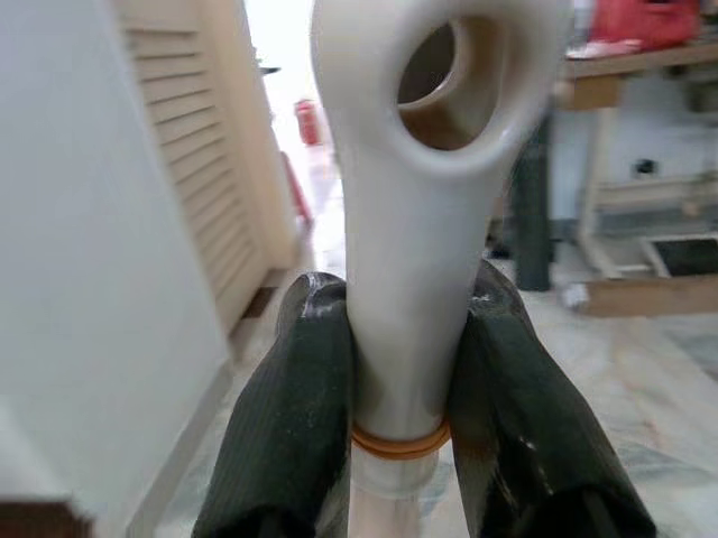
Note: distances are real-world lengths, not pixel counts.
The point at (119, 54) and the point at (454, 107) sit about 42.7 inches from each other.
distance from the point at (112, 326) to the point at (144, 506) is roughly 14.1 inches
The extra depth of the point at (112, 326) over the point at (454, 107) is 30.9 inches.
